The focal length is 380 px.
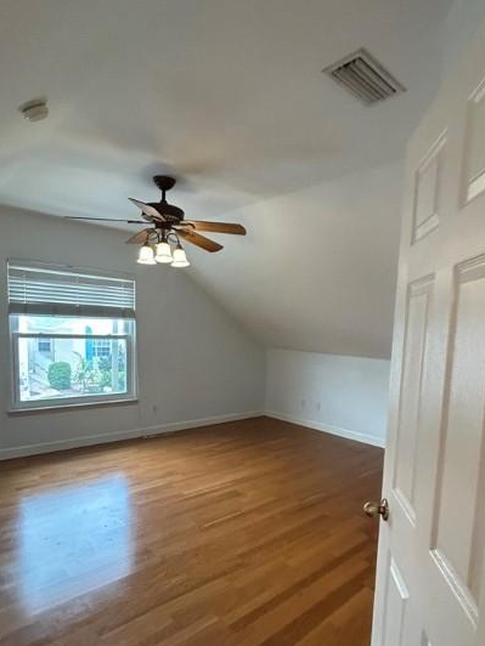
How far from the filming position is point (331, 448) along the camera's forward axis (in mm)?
4410

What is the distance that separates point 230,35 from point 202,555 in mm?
2618

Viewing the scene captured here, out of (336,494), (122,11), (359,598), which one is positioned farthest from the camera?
(336,494)

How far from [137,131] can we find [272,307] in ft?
9.53

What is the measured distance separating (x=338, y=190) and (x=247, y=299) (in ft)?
8.00

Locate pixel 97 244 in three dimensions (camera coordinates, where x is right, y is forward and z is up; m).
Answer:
(-1.58, 4.61, 0.82)

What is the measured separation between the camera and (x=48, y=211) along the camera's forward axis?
4146 mm

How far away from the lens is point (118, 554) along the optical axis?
232 centimetres

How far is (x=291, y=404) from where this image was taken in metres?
5.79

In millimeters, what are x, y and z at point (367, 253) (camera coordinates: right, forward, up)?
(1061, 3145, 557)

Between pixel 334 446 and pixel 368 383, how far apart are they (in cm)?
95

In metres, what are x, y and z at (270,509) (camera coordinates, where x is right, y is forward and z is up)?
(0.24, 2.87, -1.52)

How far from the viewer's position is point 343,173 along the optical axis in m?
2.61

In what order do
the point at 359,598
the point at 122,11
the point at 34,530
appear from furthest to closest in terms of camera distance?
the point at 34,530
the point at 359,598
the point at 122,11

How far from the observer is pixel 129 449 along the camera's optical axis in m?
4.37

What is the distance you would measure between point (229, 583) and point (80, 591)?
80 centimetres

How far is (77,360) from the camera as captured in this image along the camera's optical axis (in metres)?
4.51

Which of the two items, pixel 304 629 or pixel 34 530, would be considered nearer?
pixel 304 629

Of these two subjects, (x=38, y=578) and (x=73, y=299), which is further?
(x=73, y=299)

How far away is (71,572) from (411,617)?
2119 millimetres

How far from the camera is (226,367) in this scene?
5731 mm

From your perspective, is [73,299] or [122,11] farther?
[73,299]

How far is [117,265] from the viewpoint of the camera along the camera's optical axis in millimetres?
4724
